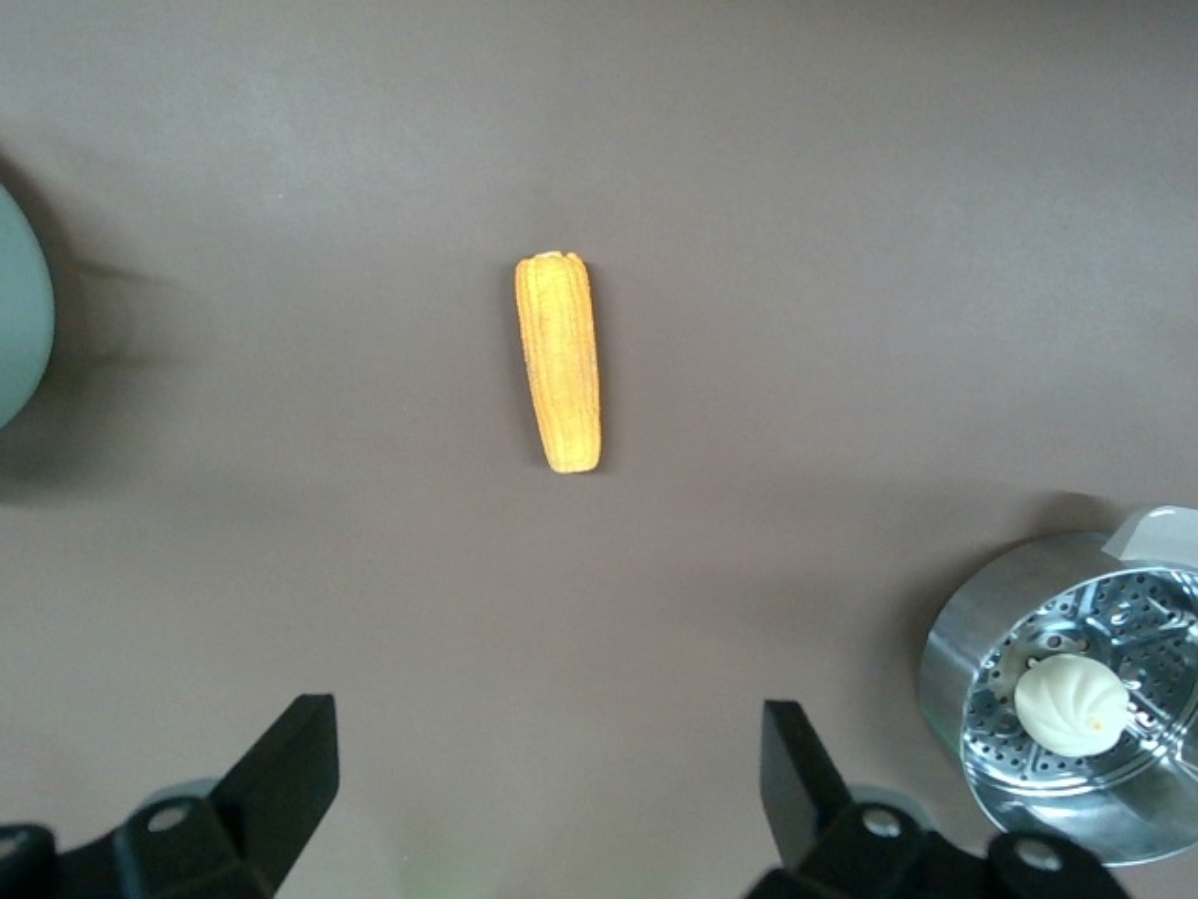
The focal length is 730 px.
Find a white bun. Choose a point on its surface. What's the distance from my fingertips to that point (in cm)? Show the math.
Where the fingertips would meet: at (556, 716), depth ≈ 16.4 cm
White bun: at (1071, 703), depth ≈ 54.2 cm
Ahead = object depth − fingertip depth = 54.2 − 16.4 = 37.8 cm
Right of the fingertips ≈ 36.4 cm
Down from the fingertips ≈ 13.0 cm
Distance = √(ahead² + right² + down²) = √(37.8² + 36.4² + 13.0²) = 54.1 cm
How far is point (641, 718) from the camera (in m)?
0.608
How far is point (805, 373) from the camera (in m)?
0.538
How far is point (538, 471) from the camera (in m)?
0.559
